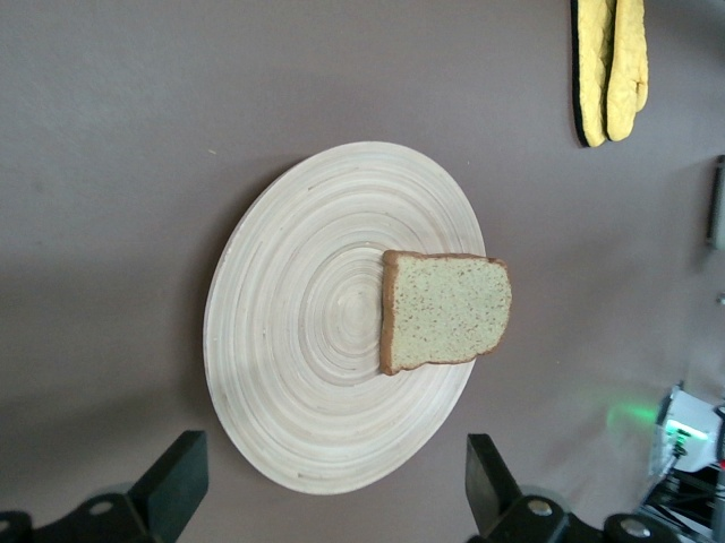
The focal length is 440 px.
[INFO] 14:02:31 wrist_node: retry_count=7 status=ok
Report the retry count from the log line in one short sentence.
The retry count is 7.
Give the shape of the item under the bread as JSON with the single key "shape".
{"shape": "round"}
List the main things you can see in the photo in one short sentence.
I can see a plate, a slice of bread, something yellow that looks like a glove or mitt, dark gripper fingers and some equipment with a green light.
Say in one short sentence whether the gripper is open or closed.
The gripper is open, with a wide gap between its fingers.
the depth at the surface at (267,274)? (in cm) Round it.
The surface at (267,274) sits about 32 centimetres away.
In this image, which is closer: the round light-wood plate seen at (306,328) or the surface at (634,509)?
The round light-wood plate seen at (306,328), I think.
